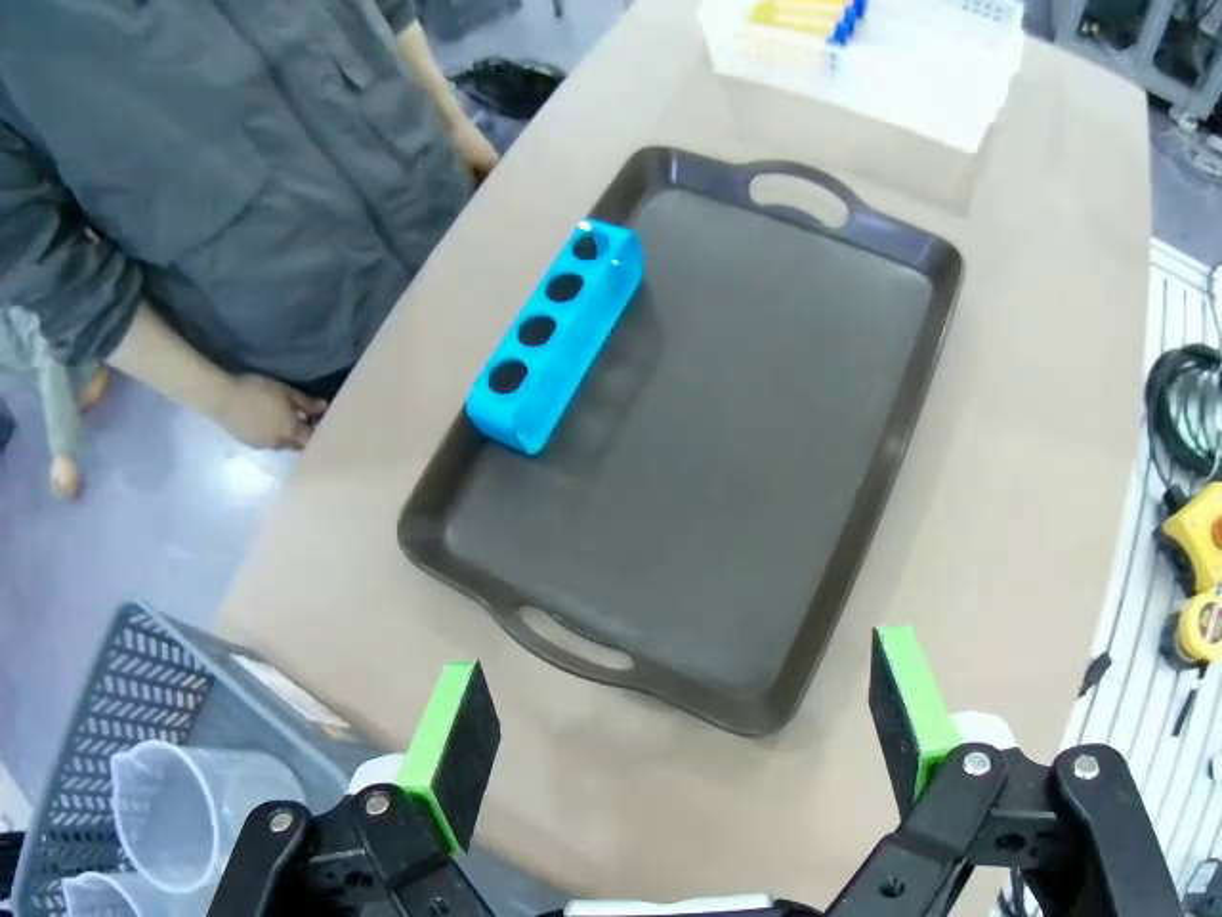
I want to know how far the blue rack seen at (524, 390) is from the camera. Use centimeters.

44.1cm

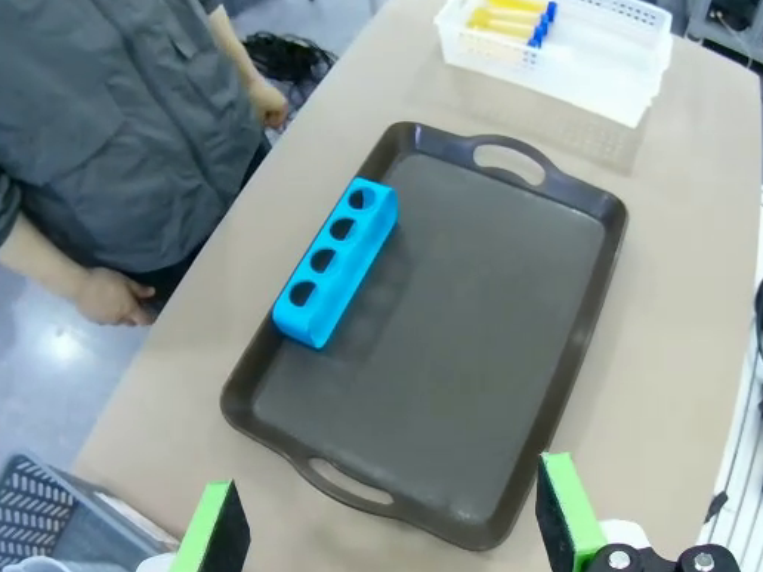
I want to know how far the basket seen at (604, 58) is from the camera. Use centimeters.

62.0cm

